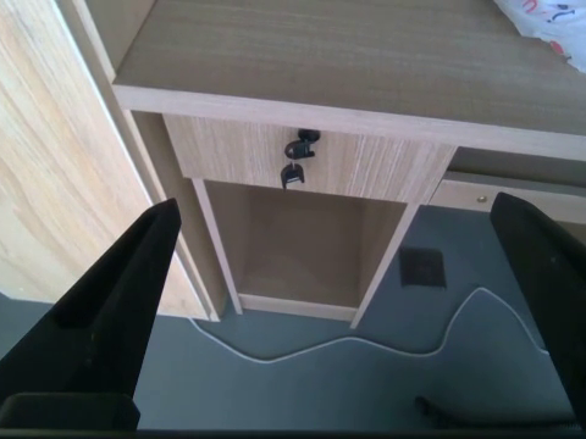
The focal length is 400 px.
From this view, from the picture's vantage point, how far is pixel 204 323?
979mm

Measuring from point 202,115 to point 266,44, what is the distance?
98 mm

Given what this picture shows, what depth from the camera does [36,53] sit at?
1.035 feet

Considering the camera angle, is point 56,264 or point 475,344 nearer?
point 56,264

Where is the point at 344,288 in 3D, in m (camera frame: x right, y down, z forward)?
(0.118, 0.156, 0.884)

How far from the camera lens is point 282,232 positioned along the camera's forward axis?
0.96m

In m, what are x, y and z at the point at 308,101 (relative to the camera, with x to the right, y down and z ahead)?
(0.014, -0.103, 0.353)

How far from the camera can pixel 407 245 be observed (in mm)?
1114

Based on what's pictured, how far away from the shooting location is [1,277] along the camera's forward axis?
782mm

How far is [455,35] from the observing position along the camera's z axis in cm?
40.9

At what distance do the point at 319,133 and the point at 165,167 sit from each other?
7.92 inches

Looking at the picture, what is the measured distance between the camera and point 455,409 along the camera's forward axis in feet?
2.95

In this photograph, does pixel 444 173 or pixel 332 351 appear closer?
pixel 444 173

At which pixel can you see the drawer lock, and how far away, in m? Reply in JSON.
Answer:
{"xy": [302, 149], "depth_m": 0.393}

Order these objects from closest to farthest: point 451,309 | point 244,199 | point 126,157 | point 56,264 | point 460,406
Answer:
point 126,157, point 56,264, point 244,199, point 460,406, point 451,309

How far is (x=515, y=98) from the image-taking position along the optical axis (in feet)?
1.19

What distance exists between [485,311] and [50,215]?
98.8cm

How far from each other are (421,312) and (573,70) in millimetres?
738

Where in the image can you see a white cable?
[344, 338]
